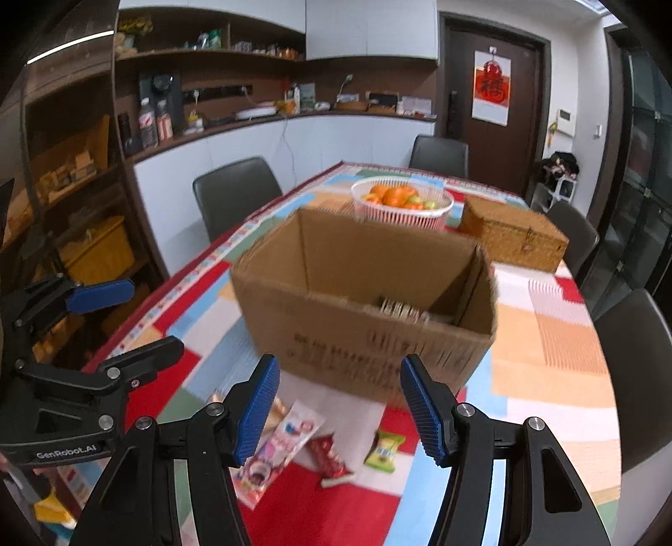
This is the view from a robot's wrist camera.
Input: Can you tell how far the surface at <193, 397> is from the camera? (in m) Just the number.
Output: 0.266
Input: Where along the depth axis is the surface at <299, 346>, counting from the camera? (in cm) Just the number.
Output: 24.3
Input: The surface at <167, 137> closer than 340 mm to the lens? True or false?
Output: false
